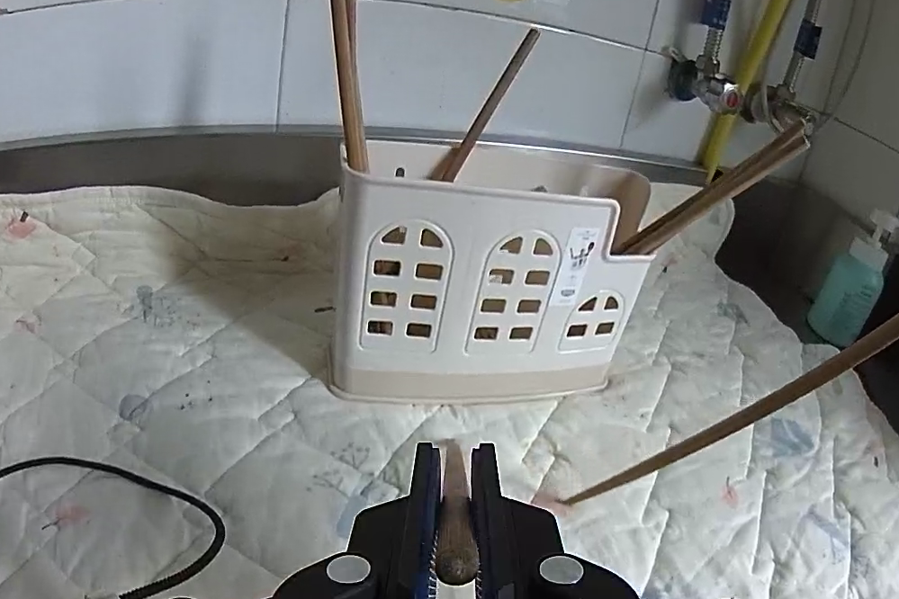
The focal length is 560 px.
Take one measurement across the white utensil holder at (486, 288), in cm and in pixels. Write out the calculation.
Actual size ≈ 15.7 cm
Edge pixels: (486, 401), (501, 149)
Size in pixels = √((501 - 486)² + (401 - 149)²) = 252 px
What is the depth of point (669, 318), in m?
0.485
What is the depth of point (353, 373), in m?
0.324
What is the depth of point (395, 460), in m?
0.294
